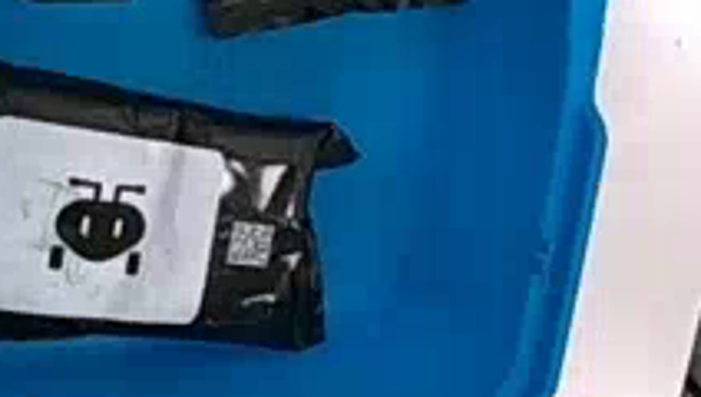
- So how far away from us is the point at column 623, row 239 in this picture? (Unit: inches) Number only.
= 14.4
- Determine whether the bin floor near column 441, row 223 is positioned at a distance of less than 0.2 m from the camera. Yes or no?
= no
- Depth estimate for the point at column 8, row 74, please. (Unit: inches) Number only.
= 7.9
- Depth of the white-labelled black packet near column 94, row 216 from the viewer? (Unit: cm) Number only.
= 21.5
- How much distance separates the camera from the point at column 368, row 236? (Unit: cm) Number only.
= 29.2
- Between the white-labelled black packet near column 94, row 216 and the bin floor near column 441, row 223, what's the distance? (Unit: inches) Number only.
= 5.1
